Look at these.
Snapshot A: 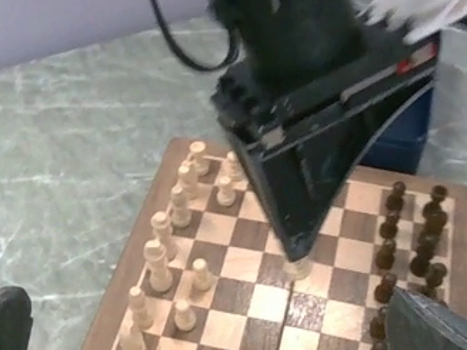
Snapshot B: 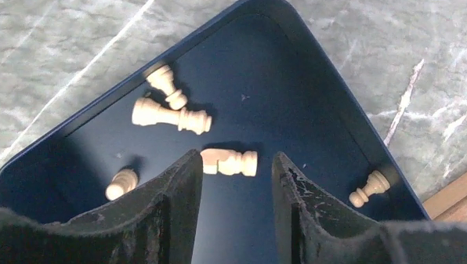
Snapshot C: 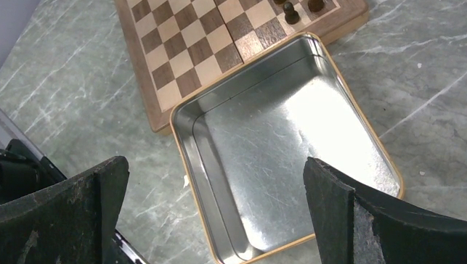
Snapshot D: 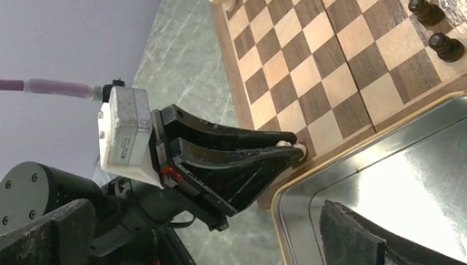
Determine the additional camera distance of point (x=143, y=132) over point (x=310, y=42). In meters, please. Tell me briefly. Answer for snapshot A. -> The gap is 0.364 m.
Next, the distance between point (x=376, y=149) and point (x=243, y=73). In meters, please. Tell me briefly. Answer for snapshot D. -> Approximately 0.190 m.
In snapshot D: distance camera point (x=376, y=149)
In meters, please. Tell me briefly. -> It's about 0.311 m away.
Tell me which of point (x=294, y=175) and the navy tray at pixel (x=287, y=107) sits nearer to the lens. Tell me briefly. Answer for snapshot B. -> point (x=294, y=175)
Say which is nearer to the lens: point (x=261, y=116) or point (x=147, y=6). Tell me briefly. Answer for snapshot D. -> The closer one is point (x=261, y=116).
